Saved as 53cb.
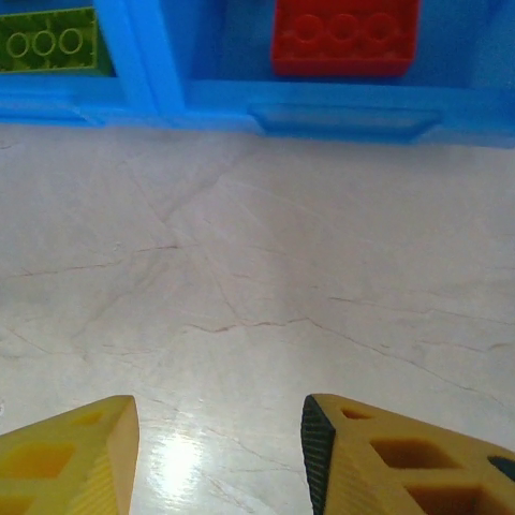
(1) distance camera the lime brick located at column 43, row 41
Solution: around 0.227 metres
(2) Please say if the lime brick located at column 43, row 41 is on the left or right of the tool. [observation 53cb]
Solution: left
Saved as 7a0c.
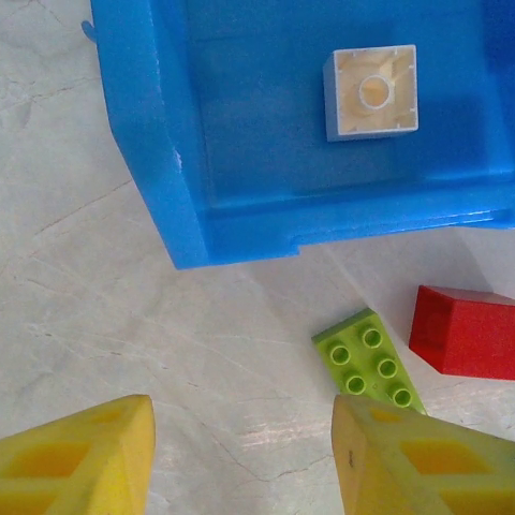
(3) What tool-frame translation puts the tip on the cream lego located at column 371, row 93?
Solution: right 0.050 metres; up 0.059 metres; forward 0.105 metres
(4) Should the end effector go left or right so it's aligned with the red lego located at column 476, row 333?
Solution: right
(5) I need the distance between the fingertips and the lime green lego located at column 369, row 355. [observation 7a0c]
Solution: around 0.114 metres
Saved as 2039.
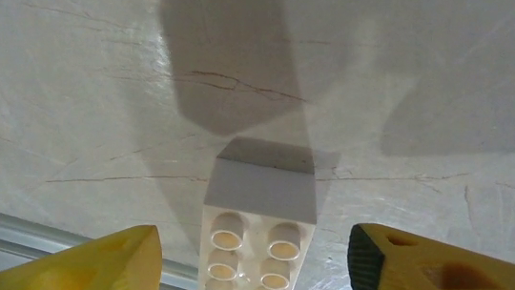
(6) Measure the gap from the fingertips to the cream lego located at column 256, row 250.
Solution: around 0.020 metres
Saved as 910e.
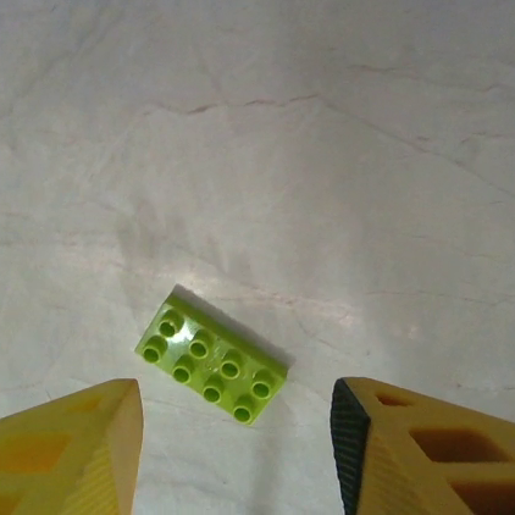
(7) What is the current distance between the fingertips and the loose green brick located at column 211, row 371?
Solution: around 0.125 metres
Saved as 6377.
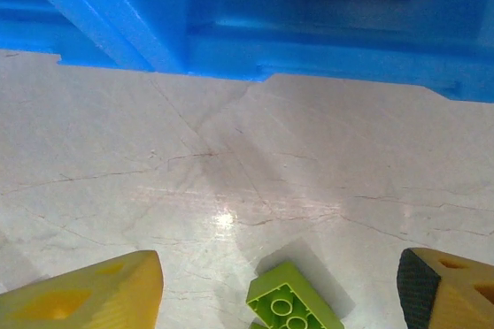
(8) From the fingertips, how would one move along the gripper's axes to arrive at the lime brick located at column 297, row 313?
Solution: right 0.012 metres; down 0.118 metres; forward 0.075 metres
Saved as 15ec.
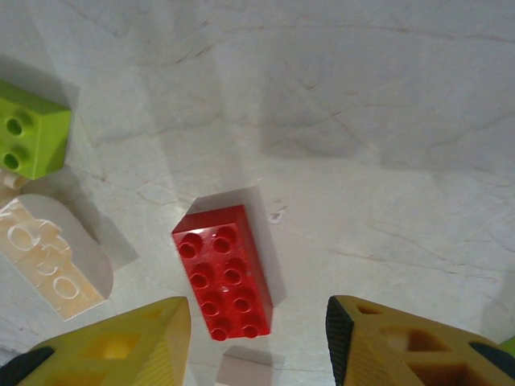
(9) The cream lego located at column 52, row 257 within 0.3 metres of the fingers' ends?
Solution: yes
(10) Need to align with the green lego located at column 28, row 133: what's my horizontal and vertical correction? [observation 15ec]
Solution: left 0.096 metres; up 0.038 metres
